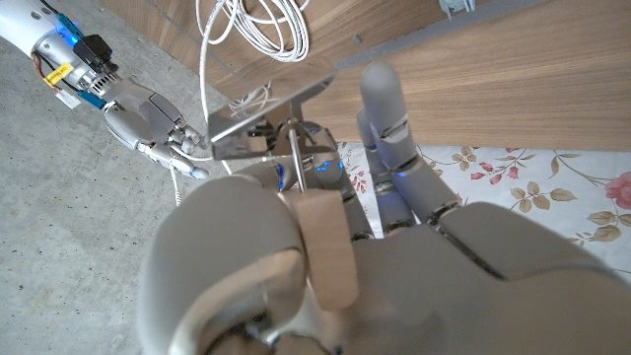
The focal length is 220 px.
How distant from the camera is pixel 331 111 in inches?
22.35

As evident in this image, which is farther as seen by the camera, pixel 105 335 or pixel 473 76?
pixel 105 335

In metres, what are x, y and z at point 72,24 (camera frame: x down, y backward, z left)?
(-0.179, -0.269, 0.292)

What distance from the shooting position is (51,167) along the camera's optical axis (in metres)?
0.584

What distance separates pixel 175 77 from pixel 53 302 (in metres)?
0.694

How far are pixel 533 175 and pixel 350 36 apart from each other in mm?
368

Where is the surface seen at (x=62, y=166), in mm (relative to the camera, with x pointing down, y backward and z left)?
(-43, -595, 672)

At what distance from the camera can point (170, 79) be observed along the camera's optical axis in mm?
713

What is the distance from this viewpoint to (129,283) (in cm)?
72.4

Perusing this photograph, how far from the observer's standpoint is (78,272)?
0.644m

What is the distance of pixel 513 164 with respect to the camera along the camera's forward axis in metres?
0.392

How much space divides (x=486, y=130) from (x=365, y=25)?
272mm

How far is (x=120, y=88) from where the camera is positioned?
0.316 m

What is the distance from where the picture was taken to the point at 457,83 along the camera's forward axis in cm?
32.5

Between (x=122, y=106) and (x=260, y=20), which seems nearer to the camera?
(x=122, y=106)

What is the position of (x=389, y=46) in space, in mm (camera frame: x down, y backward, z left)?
(-183, -320, -116)

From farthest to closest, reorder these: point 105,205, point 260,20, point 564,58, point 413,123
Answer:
point 105,205 → point 413,123 → point 260,20 → point 564,58

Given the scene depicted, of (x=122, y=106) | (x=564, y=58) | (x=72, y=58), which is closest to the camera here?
(x=564, y=58)

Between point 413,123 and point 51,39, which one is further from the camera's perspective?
point 413,123

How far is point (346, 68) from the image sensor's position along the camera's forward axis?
1.311ft

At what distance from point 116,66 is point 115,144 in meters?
0.477

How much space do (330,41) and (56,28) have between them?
352 mm

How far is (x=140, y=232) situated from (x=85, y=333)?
309 millimetres
